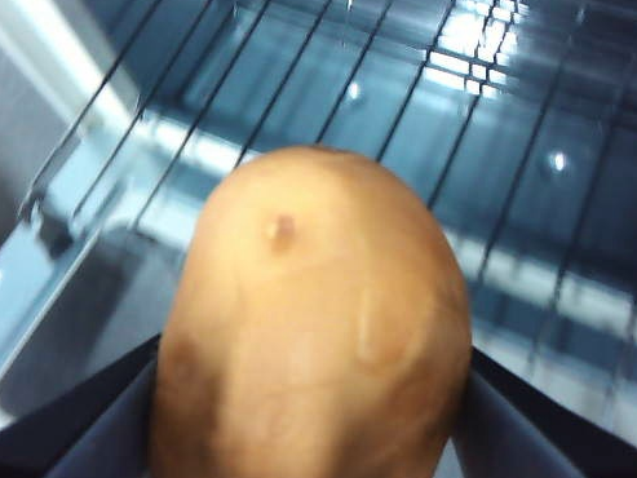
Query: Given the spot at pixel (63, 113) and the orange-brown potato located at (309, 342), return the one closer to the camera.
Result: orange-brown potato located at (309, 342)
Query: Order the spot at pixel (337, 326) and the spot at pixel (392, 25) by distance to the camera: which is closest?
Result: spot at pixel (337, 326)
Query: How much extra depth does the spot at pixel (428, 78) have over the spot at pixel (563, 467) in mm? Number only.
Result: 203
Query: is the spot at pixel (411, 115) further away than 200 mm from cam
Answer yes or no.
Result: yes
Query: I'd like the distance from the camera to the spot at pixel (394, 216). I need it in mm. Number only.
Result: 98
